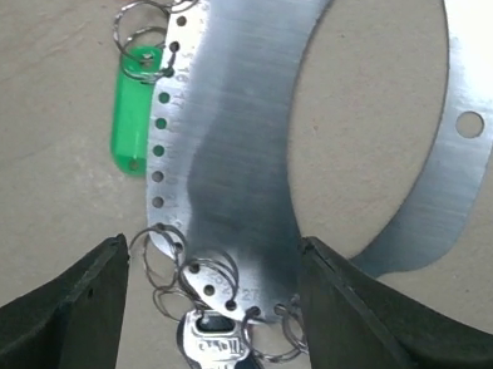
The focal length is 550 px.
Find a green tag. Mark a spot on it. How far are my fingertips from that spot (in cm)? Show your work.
Where the fingertips would meet: pixel (210, 275), depth: about 14.6 cm
Green tag: pixel (129, 134), depth: about 20.7 cm
Forward = object depth - fingertip depth = 20.7 - 14.6 = 6.1 cm
Right of the fingertips: about -3.2 cm
Down from the fingertips: about -3.8 cm
Distance = sqrt(forward^2 + right^2 + down^2) = sqrt(6.1^2 + (-3.2)^2 + (-3.8)^2) = 7.9 cm
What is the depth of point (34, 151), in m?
0.218
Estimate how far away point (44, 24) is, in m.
0.217
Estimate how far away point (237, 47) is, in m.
0.201
